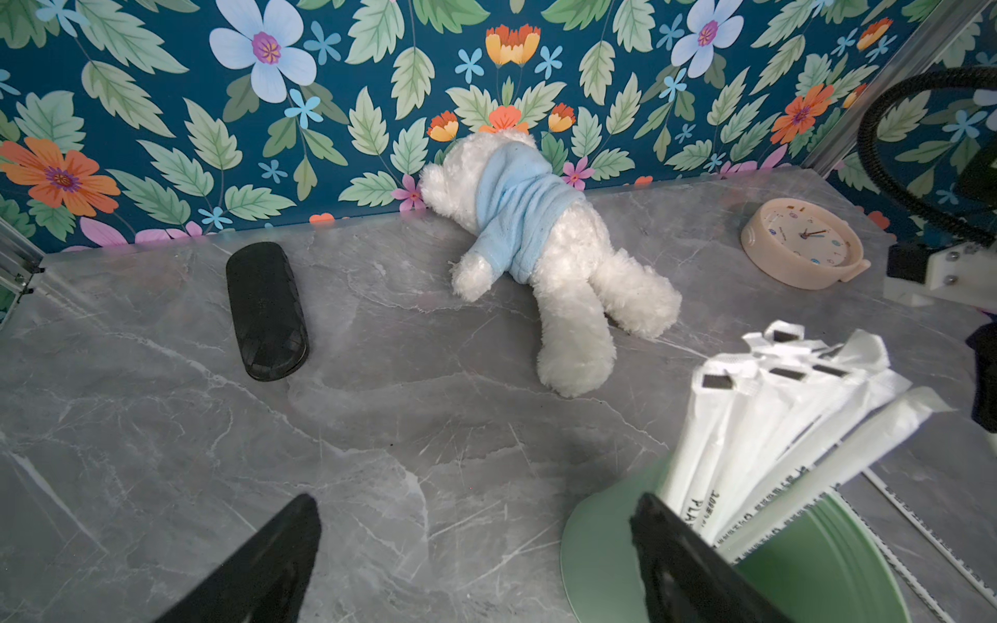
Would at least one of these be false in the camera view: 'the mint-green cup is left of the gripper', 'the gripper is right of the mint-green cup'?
yes
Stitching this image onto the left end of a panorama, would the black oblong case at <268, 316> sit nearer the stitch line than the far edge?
no
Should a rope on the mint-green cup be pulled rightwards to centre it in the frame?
no
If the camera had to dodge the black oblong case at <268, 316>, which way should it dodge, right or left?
right
